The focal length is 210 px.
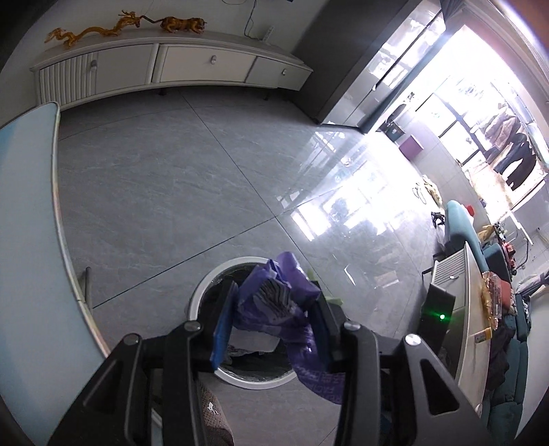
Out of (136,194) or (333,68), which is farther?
(333,68)

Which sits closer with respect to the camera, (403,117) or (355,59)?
(355,59)

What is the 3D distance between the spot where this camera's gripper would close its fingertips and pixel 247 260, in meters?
0.262

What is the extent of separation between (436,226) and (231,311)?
2769 mm

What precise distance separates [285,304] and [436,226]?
272.6cm

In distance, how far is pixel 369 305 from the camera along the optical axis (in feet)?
2.807

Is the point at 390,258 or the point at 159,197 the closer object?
the point at 159,197

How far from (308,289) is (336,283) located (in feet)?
2.600

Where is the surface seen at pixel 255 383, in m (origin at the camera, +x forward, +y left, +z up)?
(0.275, 0.026, -0.245)

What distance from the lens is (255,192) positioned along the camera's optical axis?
870mm

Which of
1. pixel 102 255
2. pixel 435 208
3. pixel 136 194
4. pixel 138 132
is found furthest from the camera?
pixel 435 208

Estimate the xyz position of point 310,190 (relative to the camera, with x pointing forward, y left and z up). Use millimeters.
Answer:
(1054, -196, 204)

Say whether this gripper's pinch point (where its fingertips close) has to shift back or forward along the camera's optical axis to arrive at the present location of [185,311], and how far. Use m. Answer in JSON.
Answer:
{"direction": "forward", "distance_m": 0.389}

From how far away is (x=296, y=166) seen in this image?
110.7 centimetres

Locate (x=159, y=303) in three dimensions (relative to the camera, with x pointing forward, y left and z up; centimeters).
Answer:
(49.8, 31.2, -20.0)

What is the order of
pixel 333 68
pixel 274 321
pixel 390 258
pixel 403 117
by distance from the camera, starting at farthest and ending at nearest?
pixel 403 117
pixel 333 68
pixel 390 258
pixel 274 321

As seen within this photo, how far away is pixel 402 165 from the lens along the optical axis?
2.455 metres

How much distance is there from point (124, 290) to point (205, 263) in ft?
0.875

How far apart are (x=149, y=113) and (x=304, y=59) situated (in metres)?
1.321

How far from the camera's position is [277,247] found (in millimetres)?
783

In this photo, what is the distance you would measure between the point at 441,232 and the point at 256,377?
2740 mm

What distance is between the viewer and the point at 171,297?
1.717 feet

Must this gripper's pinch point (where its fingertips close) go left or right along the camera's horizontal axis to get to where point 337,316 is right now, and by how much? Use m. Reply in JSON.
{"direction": "right", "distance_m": 0.031}

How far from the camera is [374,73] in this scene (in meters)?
1.187

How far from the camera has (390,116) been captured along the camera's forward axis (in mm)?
2596

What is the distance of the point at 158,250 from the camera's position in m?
0.570

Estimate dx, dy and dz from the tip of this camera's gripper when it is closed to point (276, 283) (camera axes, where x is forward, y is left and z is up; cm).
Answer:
(-3.0, -0.2, 0.9)
